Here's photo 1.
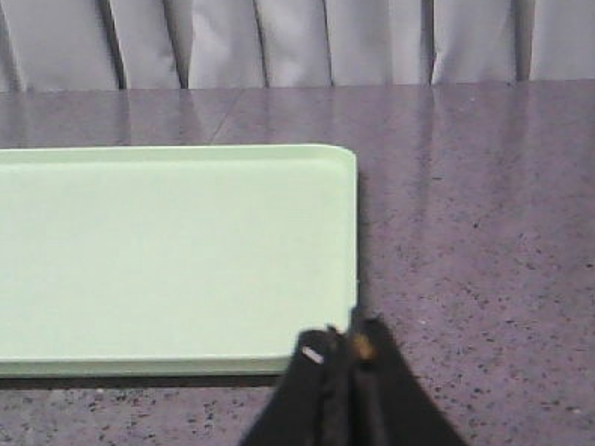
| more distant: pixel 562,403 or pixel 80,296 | Pixel 80,296. |
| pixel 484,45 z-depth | 72 centimeters. |
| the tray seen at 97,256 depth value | 40 centimeters. |
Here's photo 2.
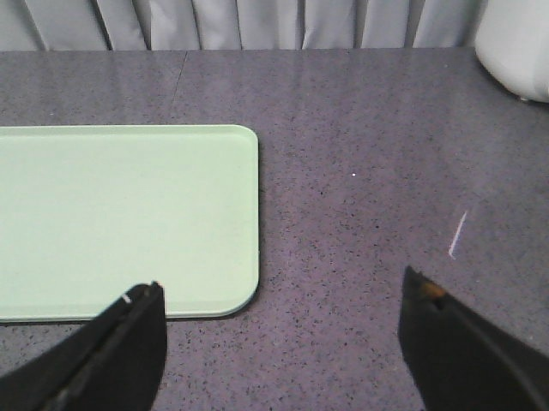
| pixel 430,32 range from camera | 70 centimeters. |
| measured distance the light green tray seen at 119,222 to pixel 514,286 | 36 centimeters. |
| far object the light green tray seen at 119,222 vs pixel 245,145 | Pixel 245,145. |
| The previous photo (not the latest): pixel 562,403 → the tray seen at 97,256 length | 25 centimeters. |
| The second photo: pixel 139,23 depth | 69 centimeters. |
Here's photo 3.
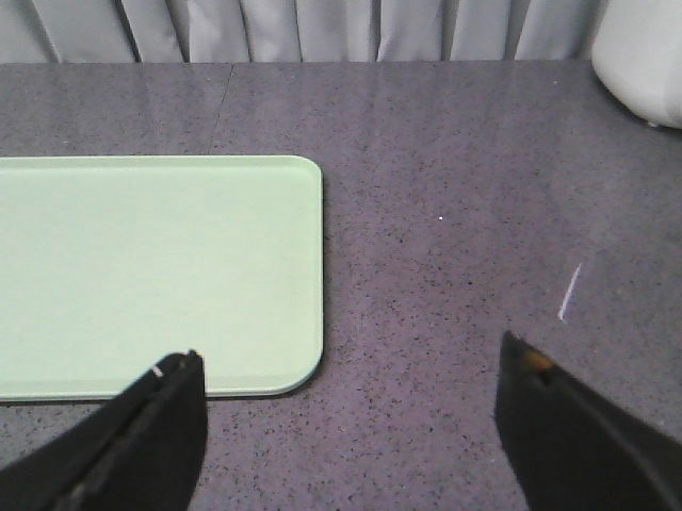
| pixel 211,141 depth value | 56 centimeters. |
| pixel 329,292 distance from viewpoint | 41 centimeters. |
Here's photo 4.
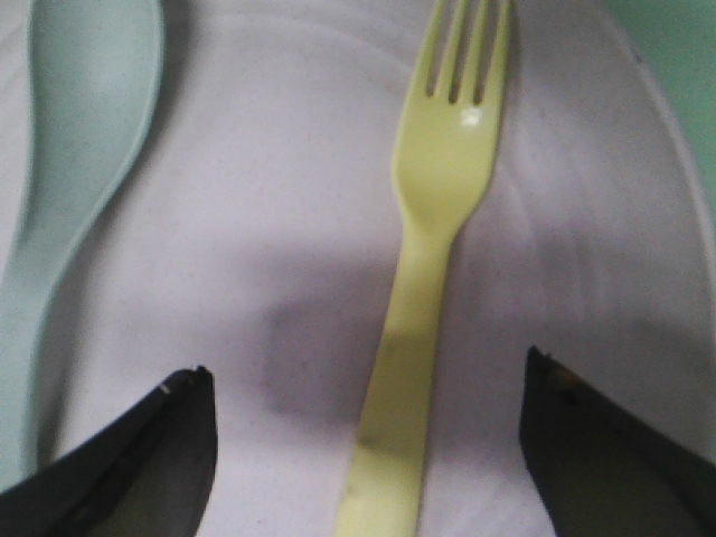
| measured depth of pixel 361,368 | 15 centimeters. |
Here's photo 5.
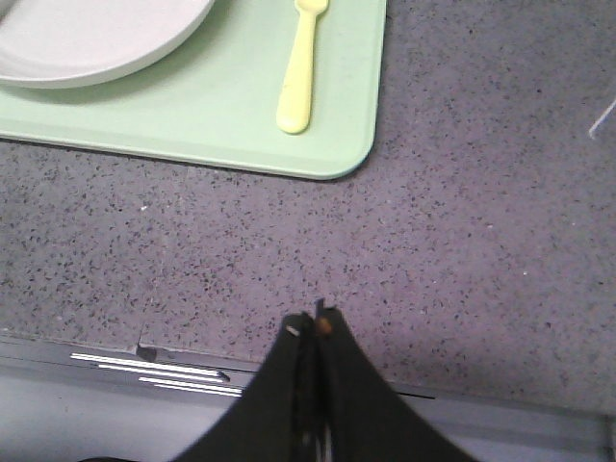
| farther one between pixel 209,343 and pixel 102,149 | Pixel 102,149. |
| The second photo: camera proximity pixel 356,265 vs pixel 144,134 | Pixel 356,265. |
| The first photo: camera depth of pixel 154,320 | 34 centimeters. |
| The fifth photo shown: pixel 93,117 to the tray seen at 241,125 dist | 10 centimeters. |
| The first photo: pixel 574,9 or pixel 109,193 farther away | Pixel 574,9. |
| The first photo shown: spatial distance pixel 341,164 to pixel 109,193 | 16 centimeters. |
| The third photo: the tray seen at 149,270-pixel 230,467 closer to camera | Pixel 230,467. |
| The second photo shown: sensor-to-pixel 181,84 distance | 62 centimeters. |
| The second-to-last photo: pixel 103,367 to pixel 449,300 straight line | 10 centimeters. |
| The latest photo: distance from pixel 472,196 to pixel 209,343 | 19 centimeters. |
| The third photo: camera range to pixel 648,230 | 46 centimeters. |
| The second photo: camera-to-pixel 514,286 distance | 36 centimeters. |
